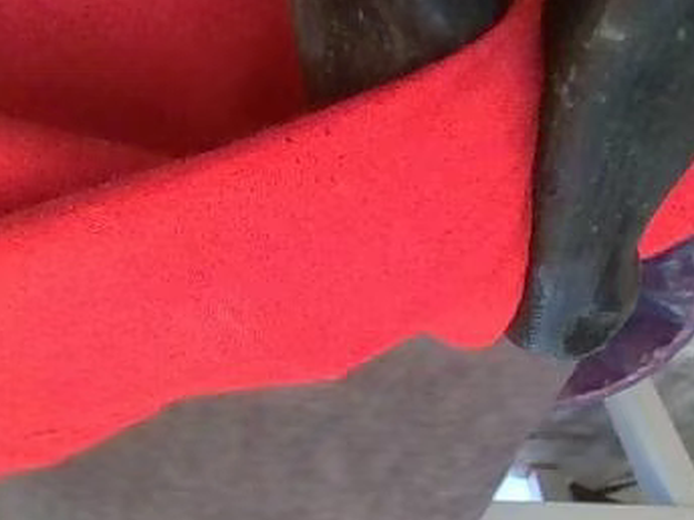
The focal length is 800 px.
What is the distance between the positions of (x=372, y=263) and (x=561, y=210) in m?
0.016

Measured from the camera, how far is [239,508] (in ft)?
1.147

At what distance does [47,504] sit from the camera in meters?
0.399

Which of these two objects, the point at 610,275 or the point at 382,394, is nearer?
the point at 610,275

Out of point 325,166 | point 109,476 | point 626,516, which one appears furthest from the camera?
point 626,516

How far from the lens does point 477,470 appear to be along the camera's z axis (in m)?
0.351

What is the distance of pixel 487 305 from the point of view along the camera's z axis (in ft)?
0.247

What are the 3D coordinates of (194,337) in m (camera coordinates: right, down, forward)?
(-0.013, 0.007, 0.069)

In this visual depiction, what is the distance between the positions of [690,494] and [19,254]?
919 millimetres

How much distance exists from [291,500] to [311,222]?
30.3 centimetres

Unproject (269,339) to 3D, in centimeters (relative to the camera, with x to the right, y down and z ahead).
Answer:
(-0.7, 0.7, 7.0)

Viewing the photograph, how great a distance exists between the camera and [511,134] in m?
0.060

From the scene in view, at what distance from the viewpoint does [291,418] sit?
0.315 meters

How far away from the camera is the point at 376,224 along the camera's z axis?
0.063 m

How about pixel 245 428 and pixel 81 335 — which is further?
pixel 245 428

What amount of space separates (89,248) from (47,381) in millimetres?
19

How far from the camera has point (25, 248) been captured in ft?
0.210

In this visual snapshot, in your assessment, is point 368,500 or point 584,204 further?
point 368,500

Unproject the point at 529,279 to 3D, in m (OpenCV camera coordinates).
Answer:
(0.017, 0.002, 0.073)

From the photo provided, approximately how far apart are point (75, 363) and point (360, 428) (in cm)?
25.4

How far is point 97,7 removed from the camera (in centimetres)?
9.1

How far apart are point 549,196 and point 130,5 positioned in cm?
5.3

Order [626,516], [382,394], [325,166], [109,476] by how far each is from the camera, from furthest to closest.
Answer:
[626,516], [109,476], [382,394], [325,166]
